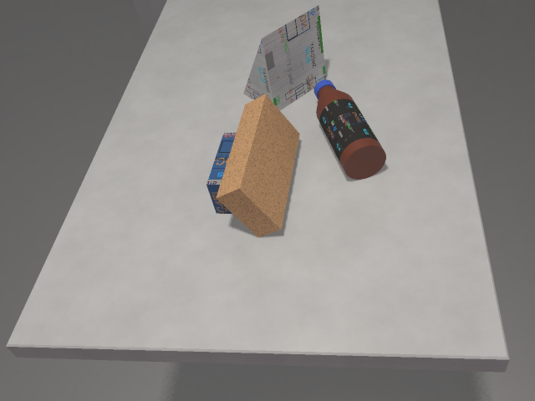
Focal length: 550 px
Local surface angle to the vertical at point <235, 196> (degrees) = 0°
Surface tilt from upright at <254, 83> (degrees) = 0°
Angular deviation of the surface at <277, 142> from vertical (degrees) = 28°
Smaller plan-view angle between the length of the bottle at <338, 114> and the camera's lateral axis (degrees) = 76°
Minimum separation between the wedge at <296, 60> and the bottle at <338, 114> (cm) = 3 cm
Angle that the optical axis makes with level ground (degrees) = 46°
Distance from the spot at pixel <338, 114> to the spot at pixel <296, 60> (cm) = 13 cm
